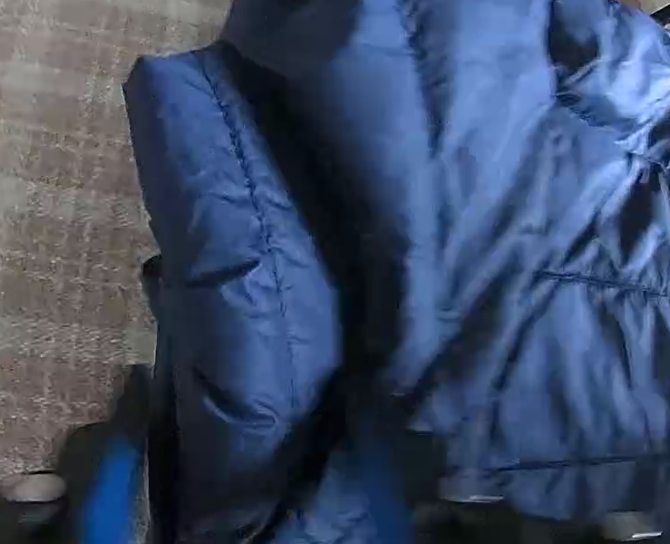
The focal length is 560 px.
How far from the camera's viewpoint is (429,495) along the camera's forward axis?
89mm

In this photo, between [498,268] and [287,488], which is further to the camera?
[498,268]

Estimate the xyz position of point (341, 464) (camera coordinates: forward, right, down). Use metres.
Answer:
(0.118, 0.002, 0.042)

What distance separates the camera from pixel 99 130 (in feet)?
0.603

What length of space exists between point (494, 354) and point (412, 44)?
3.55 inches

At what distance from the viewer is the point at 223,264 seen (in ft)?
0.374

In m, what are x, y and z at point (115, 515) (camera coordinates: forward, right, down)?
(0.084, -0.035, 0.042)

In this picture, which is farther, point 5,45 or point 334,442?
point 5,45

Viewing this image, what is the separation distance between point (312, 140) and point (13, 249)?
0.108 metres

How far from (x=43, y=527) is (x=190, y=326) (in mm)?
52

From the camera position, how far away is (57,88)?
179 millimetres

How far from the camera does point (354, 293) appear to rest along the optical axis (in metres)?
0.132

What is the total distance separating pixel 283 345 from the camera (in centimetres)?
11.7

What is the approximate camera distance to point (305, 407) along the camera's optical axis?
4.63 inches

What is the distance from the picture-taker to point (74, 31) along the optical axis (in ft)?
0.605

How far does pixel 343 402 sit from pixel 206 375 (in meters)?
0.031

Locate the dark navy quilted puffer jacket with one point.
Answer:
[471, 231]

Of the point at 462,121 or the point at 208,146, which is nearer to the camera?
the point at 208,146
